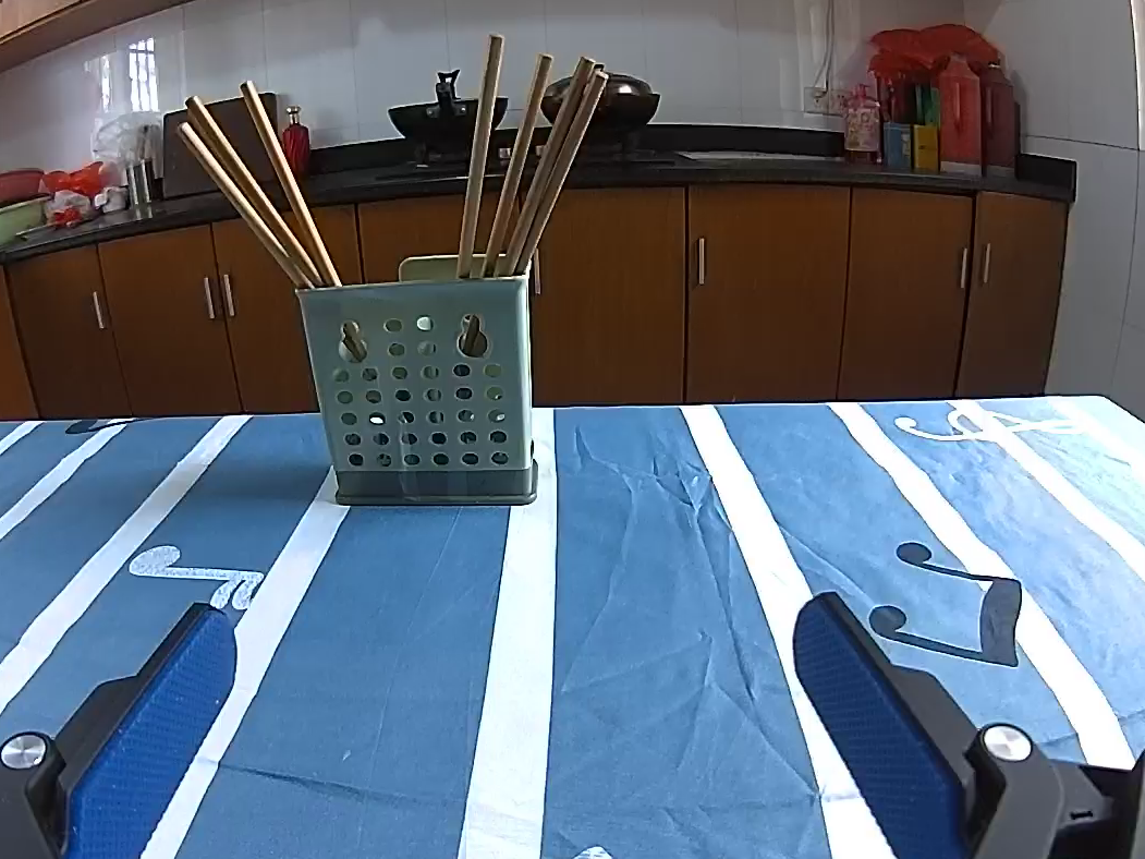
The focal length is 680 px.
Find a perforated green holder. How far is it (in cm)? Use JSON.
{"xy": [423, 360], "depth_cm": 38.6}
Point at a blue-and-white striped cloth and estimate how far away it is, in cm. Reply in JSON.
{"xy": [514, 827], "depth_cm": 20.9}
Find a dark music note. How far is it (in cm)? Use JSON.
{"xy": [998, 616], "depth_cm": 27.5}
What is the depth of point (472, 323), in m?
0.38
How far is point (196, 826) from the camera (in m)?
0.20
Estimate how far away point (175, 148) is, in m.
1.91
